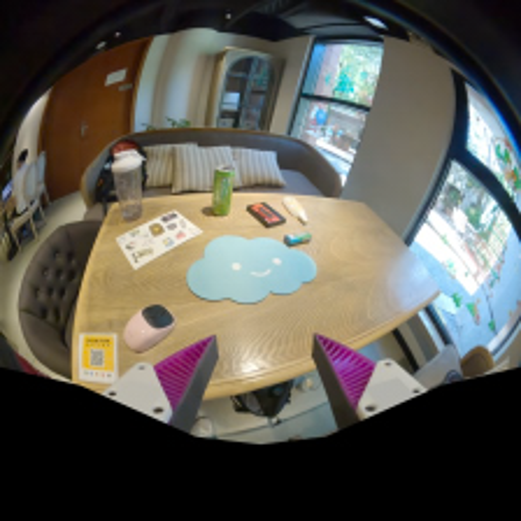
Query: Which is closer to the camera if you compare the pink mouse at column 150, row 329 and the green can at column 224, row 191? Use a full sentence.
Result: Of the pink mouse at column 150, row 329 and the green can at column 224, row 191, nearest the camera position is the pink mouse.
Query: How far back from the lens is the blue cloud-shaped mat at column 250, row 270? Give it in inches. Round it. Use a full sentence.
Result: The blue cloud-shaped mat at column 250, row 270 sits 18 inches from the camera.
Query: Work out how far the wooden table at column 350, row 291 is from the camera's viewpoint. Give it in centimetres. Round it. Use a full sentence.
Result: The wooden table at column 350, row 291 lies at roughly 48 centimetres from the camera.
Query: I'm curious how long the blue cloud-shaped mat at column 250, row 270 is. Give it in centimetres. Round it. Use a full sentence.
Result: Taking its longest dimension, the blue cloud-shaped mat at column 250, row 270 measures about 30 centimetres.
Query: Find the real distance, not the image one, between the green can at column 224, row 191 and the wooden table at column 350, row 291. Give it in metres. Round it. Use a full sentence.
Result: The Euclidean distance from the green can at column 224, row 191 to the wooden table at column 350, row 291 measures 0.44 metres.
